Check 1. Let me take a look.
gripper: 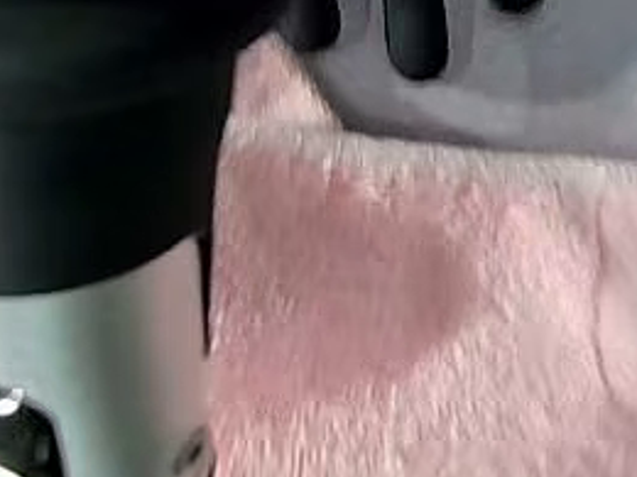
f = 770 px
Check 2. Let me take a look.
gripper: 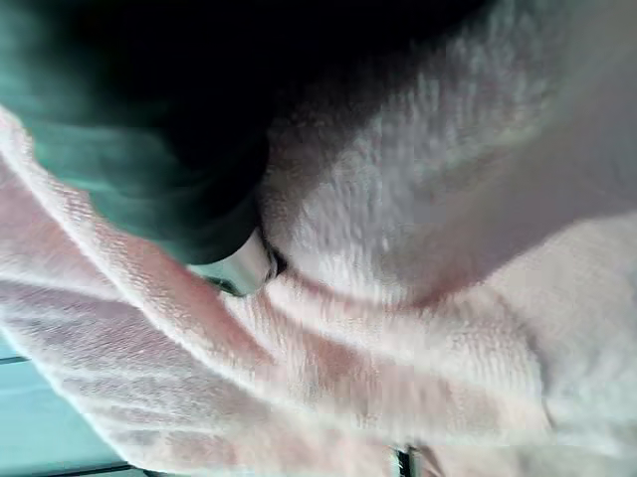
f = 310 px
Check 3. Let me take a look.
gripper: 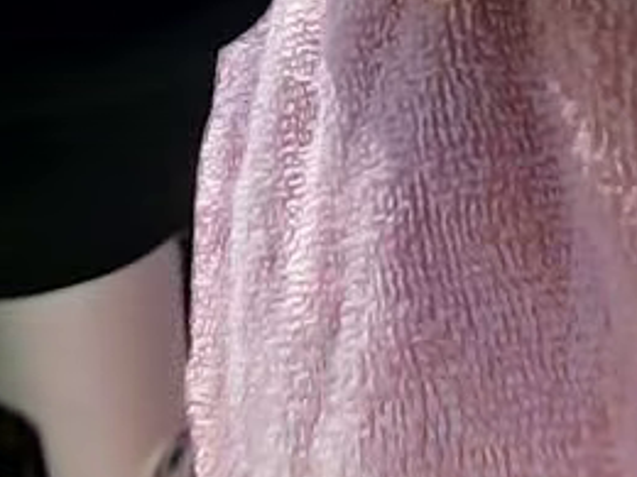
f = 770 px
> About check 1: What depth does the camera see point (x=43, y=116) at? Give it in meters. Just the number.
0.056
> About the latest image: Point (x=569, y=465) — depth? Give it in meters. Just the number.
0.109
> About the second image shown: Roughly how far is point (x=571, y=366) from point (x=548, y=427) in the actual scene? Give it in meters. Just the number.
0.040
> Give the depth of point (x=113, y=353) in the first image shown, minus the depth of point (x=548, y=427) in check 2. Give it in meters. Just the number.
-0.070
